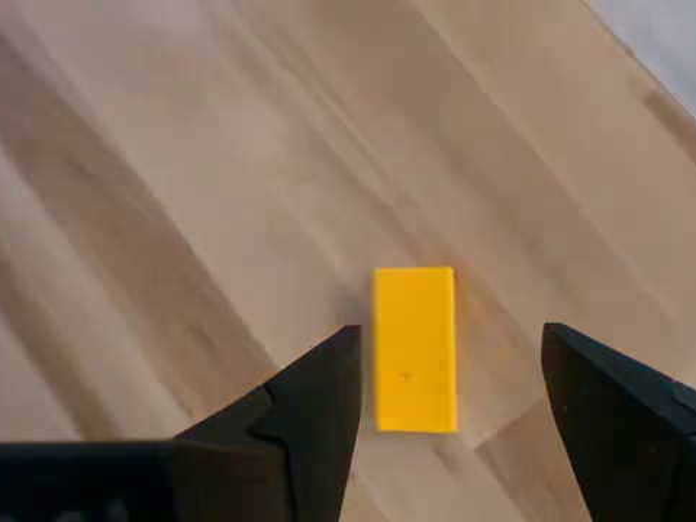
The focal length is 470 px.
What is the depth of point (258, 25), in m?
0.196
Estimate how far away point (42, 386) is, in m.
0.200
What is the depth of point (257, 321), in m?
0.192
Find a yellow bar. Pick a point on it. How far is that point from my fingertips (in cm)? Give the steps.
Where the fingertips would meet: pixel (459, 342), depth ≈ 10.9 cm
Yellow bar: pixel (415, 328), depth ≈ 17.0 cm
Ahead = object depth − fingertip depth = 17.0 − 10.9 = 6.1 cm
Right of the fingertips ≈ -1.0 cm
Down from the fingertips ≈ 0.5 cm
Total distance = √(ahead² + right² + down²) = √(6.1² + (-1.0)² + 0.5²) = 6.2 cm
